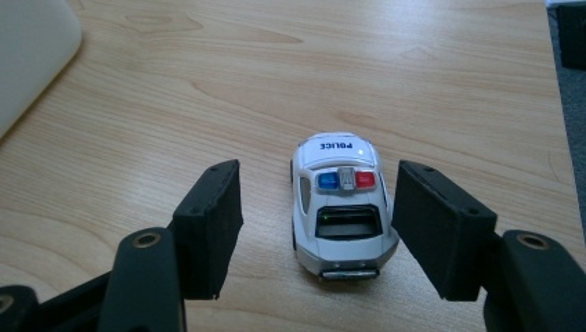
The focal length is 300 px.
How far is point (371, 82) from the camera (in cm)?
17.7
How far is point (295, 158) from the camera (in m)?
0.13
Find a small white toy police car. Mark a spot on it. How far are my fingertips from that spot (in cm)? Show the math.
Where the fingertips would meet: at (316, 183), depth ~ 11.2 cm
Small white toy police car: at (344, 234), depth ~ 10.9 cm
Ahead = object depth - fingertip depth = 10.9 - 11.2 = -0.3 cm
Right of the fingertips ~ 1.0 cm
Down from the fingertips ~ 1.8 cm
Distance = sqrt(ahead**2 + right**2 + down**2) = sqrt((-0.3)**2 + 1.0**2 + 1.8**2) = 2.1 cm
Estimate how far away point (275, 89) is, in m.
0.18
